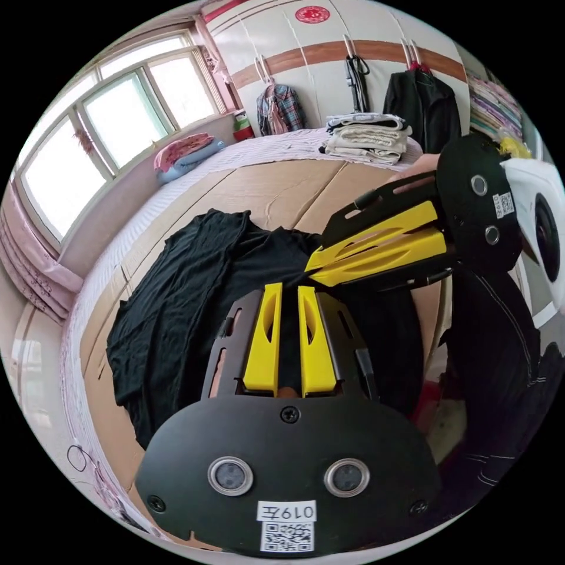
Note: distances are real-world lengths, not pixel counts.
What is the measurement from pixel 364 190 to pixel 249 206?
1.282 ft

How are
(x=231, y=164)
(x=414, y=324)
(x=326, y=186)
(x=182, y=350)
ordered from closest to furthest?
1. (x=414, y=324)
2. (x=182, y=350)
3. (x=326, y=186)
4. (x=231, y=164)

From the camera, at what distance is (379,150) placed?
1.774 feet

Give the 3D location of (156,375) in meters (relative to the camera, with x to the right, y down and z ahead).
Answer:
(-0.300, 0.207, 0.285)

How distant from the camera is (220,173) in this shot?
94.3 centimetres

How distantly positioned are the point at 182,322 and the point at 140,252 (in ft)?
2.396

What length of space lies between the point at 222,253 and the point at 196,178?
1.409 m

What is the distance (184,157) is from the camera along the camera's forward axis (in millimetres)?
1446

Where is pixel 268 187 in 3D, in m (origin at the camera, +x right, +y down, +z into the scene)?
(-0.065, -0.390, 0.585)

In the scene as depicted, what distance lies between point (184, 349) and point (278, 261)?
0.268 metres

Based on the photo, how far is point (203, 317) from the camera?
0.320m

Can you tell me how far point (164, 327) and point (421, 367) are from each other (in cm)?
54.3

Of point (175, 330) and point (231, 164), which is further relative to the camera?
point (231, 164)

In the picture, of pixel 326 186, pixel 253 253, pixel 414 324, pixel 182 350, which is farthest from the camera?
pixel 326 186

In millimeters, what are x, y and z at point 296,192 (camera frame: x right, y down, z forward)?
(42, -315, 506)

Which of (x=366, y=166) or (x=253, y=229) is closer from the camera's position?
(x=253, y=229)

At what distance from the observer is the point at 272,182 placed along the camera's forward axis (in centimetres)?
60.2

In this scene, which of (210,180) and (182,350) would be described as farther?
(210,180)

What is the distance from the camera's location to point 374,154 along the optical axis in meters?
0.562

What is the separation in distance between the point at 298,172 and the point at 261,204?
0.244 metres

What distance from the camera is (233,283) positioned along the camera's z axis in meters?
0.357

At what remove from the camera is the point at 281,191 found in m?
0.538

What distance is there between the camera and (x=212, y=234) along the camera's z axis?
500 mm
